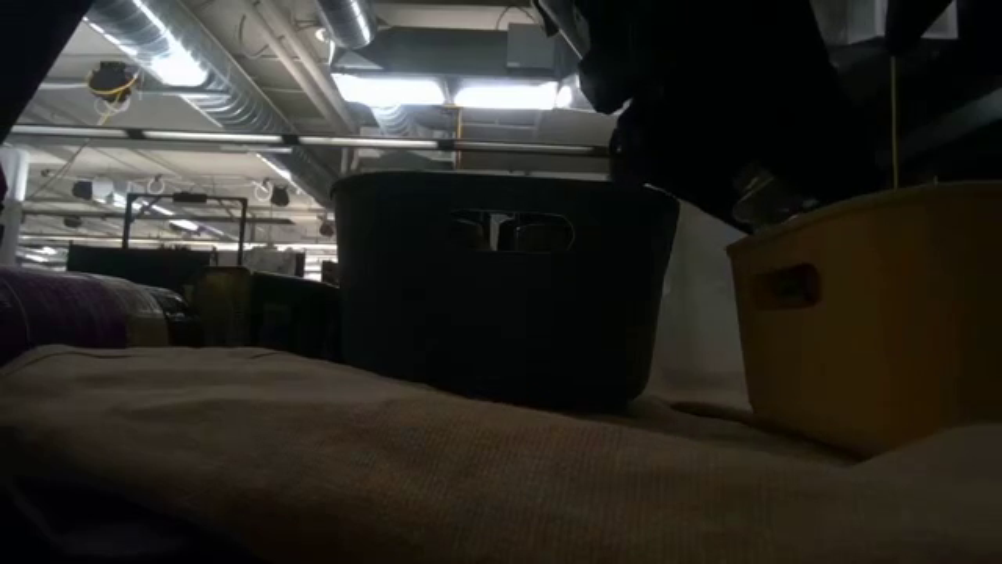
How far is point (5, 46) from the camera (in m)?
0.336
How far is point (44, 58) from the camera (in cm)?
35.4
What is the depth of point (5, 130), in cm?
36.7
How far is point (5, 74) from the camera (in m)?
0.345
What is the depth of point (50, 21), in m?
0.343
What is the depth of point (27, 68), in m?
0.351
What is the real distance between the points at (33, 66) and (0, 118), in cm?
4.5
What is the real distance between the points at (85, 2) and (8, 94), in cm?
8.4
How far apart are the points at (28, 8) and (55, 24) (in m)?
0.016
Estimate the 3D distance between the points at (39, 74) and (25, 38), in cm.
2.6
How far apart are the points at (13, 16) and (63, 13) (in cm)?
2.7
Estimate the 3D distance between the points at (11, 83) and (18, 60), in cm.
1.8
